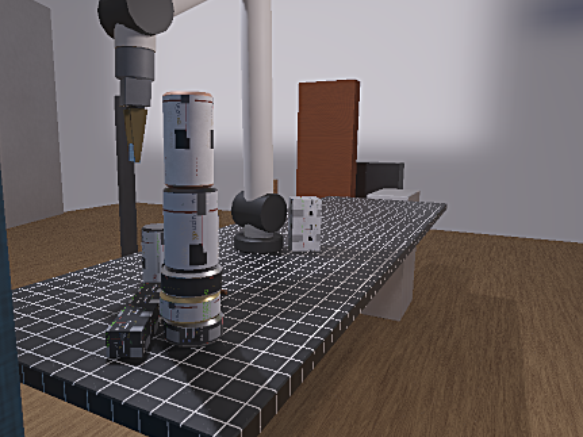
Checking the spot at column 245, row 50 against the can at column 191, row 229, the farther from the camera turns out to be the spot at column 245, row 50.
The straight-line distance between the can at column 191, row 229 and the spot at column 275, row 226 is 575 millimeters.
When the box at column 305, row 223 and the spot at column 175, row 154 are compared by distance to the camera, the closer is the spot at column 175, row 154.
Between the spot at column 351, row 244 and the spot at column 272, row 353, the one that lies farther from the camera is the spot at column 351, row 244.
